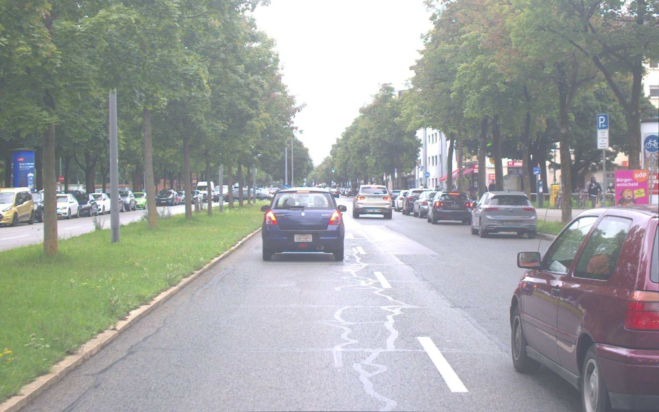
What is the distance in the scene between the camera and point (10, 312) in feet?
40.0

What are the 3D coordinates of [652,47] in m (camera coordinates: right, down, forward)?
(8.19, -3.85, 29.60)

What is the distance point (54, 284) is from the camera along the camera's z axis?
1553 cm

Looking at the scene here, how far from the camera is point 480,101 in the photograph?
46.6m

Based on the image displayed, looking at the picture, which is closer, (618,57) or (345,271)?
(345,271)

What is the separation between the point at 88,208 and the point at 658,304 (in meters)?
64.7

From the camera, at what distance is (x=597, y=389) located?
23.5 feet

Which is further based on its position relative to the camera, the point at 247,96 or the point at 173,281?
the point at 247,96

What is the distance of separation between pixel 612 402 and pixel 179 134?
33.3 m

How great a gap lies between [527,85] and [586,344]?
37.3 metres

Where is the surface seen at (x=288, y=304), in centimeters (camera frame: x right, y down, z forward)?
(-49, 129, 1491)

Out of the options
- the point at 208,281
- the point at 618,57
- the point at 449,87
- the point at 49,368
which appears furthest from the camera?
the point at 449,87

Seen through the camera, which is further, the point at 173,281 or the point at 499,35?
the point at 499,35

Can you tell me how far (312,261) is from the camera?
23508 millimetres

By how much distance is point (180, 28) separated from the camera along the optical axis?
20522mm

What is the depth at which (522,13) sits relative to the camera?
108 feet

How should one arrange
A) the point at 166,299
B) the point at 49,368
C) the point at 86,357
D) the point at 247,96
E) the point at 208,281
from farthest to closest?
the point at 247,96 → the point at 208,281 → the point at 166,299 → the point at 86,357 → the point at 49,368

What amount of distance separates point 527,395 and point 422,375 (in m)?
1.15

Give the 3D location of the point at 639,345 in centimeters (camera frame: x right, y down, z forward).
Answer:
(162, 74, 608)

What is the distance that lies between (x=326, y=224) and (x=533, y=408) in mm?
14962

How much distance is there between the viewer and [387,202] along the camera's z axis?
5666 centimetres

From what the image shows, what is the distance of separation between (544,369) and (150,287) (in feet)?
23.7

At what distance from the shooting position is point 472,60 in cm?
4936
